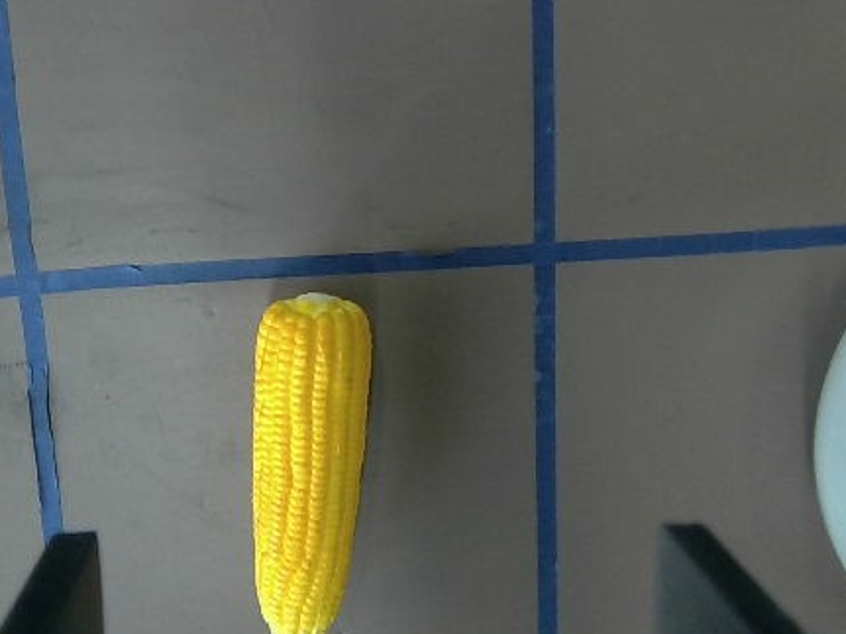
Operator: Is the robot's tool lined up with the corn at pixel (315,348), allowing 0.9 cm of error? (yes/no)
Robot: no
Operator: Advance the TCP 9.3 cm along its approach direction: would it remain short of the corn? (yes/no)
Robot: yes
